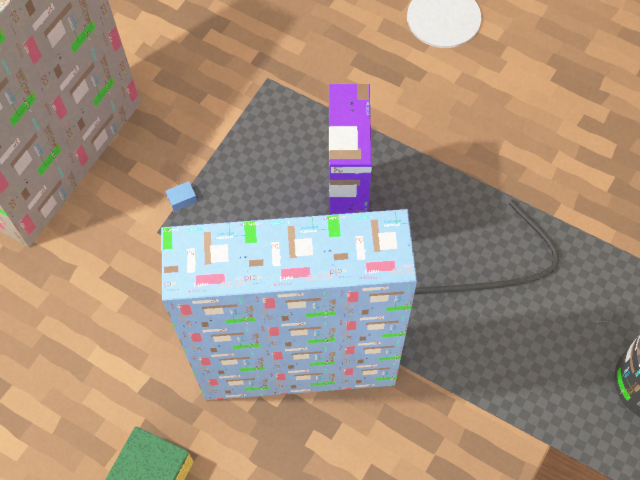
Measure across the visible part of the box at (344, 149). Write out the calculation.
True span: about 3.6 cm
Endpoints: (329, 149), (370, 149)
Span in pixels = 370 - 329 = 41 px
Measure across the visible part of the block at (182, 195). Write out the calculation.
True span: about 2.7 cm
Endpoints: (169, 201), (193, 191)
Span in pixels = sqrt((193 - 169)^2 + (201 - 191)^2) = 26 px
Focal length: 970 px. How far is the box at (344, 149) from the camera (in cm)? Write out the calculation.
Distance = focal length * true span / span in pixels = 970 * 3.6 / 41 = 85.2 cm
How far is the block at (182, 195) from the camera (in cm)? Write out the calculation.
Distance = focal length * true span / span in pixels = 970 * 2.7 / 26 = 100.7 cm
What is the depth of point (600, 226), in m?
1.02
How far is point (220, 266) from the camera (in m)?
0.71
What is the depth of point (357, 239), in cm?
71.8
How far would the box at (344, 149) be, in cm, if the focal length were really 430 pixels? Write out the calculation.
Distance = focal length * true span / span in pixels = 430 * 3.6 / 41 = 37.8 cm
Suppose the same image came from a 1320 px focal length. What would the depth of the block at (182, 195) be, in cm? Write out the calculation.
Distance = focal length * true span / span in pixels = 1320 * 2.7 / 26 = 137.1 cm
